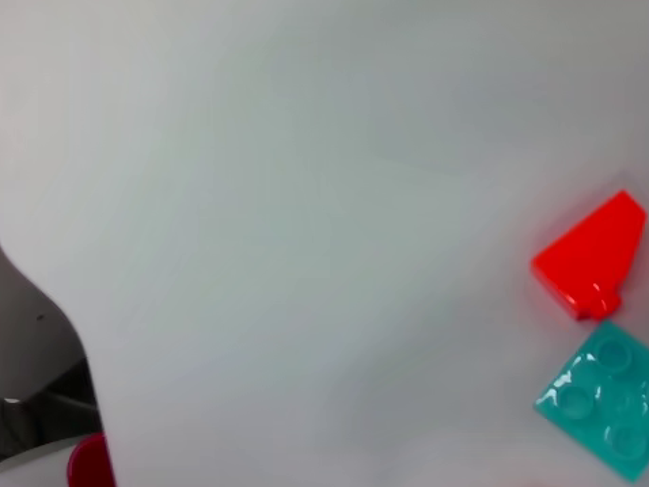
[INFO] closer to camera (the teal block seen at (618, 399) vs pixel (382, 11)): the teal block seen at (618, 399)
